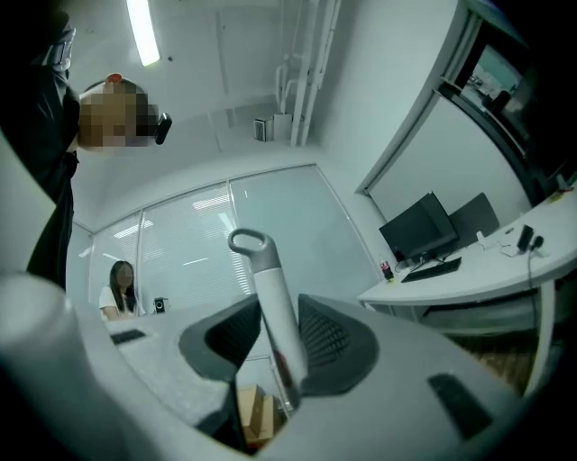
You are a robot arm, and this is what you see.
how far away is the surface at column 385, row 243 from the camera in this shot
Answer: 1.23 meters
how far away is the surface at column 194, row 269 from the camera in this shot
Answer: 1.01 meters
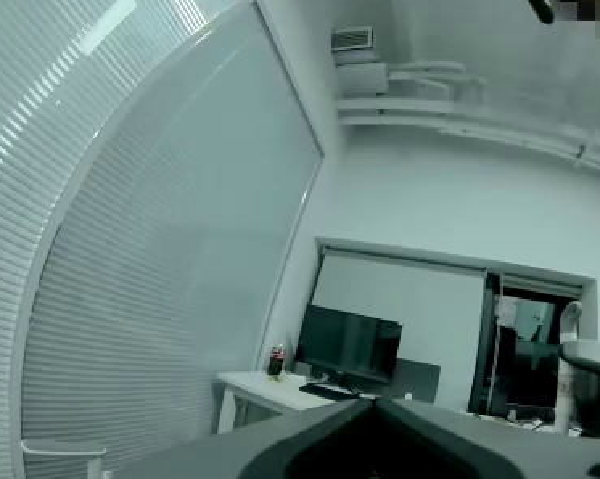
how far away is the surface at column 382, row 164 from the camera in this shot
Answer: 1.89 meters
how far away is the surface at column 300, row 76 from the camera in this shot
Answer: 1.39 meters
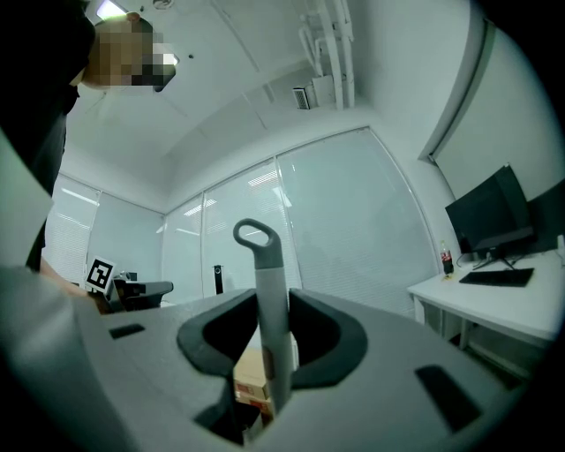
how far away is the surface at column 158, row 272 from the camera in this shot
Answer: 1.67 meters
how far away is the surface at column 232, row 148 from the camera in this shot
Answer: 1.71 meters
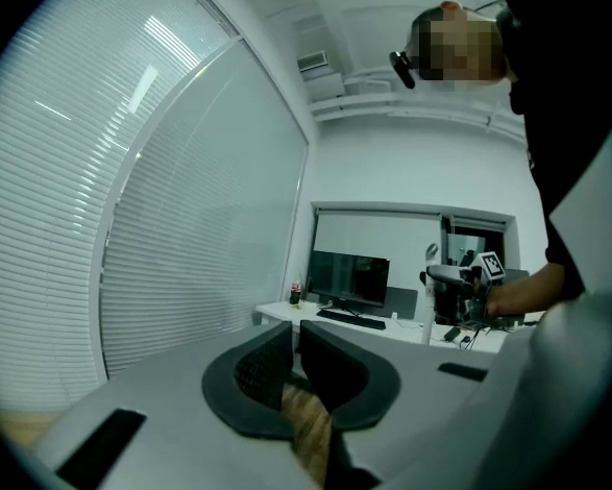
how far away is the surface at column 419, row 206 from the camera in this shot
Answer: 1.23 meters
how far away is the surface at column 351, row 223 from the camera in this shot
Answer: 1.51 meters
